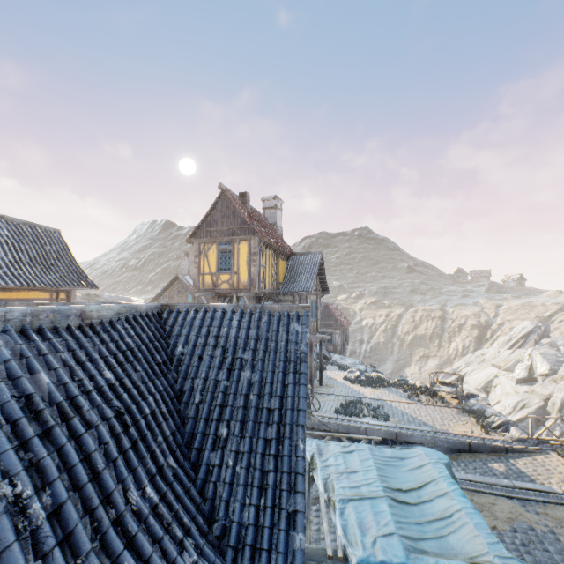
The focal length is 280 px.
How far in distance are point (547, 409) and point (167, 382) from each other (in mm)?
39318

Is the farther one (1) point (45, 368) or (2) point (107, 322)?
(2) point (107, 322)

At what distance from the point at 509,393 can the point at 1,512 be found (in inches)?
1814

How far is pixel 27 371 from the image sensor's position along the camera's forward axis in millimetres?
2820

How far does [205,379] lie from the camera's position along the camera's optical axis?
4.71 m

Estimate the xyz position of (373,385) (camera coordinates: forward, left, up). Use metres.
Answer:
(20.92, -6.77, -7.68)

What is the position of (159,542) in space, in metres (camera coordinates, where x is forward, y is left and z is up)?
(2.78, 1.21, -2.57)

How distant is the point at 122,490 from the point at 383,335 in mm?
64335

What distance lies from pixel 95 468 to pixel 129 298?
5968 cm

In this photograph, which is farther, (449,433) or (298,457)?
(449,433)

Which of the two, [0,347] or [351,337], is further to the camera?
[351,337]

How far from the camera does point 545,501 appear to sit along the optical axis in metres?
9.20

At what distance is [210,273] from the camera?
1630 cm

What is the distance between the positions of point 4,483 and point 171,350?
2.98m

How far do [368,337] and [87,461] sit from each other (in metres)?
64.0

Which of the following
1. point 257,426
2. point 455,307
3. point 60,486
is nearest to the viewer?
point 60,486

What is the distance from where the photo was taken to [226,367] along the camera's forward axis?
4.80m

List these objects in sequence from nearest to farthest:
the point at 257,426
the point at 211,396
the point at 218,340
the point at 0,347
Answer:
the point at 0,347 < the point at 257,426 < the point at 211,396 < the point at 218,340

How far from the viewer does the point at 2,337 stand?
2.85m

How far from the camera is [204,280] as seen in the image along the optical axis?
16.4m

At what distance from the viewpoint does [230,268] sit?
52.4ft

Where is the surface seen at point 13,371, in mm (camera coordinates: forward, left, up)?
(2672, 2542, -847)

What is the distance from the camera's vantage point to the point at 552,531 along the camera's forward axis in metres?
8.06
